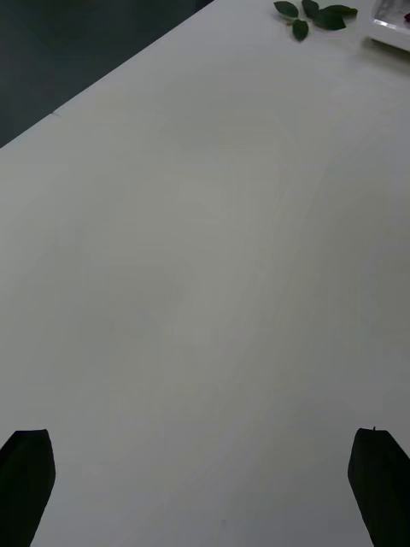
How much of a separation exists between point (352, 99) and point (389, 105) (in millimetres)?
55

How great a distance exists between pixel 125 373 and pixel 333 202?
307 millimetres

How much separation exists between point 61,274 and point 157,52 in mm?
383

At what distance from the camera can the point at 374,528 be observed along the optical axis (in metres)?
0.088

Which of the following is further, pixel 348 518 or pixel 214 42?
pixel 214 42

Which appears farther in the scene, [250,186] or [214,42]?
[214,42]

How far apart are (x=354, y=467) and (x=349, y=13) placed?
28.53 inches

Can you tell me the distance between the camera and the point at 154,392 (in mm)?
305

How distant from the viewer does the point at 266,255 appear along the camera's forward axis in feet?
1.213

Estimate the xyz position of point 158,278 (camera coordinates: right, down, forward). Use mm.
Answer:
(-47, 5, 352)

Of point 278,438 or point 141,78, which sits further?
point 141,78

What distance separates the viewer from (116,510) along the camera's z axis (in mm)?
266

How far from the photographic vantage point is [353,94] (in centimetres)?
49.3

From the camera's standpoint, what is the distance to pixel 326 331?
0.338m

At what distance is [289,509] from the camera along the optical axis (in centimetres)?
27.2

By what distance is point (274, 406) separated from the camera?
1.001 feet

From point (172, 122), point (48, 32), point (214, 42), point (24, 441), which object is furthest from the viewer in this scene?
point (48, 32)

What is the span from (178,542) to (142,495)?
4.4 centimetres

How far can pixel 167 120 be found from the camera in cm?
44.9

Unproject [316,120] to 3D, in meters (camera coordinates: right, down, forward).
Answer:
(0.158, -0.215, 0.465)

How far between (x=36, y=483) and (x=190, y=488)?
21.9cm

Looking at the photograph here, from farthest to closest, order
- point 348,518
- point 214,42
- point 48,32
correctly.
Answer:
point 48,32 → point 214,42 → point 348,518

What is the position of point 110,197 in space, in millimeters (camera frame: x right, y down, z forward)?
(-108, -90, 391)
